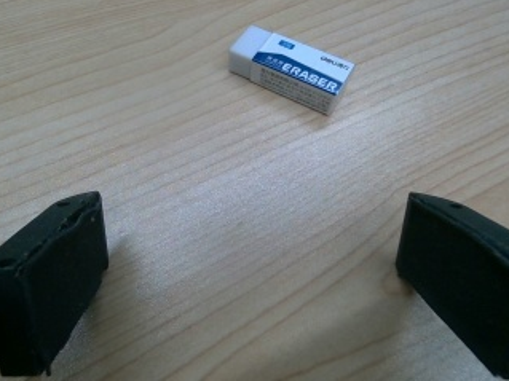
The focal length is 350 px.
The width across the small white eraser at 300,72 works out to 2 centimetres.
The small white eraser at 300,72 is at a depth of 12 centimetres.
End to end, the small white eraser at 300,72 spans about 4 centimetres.
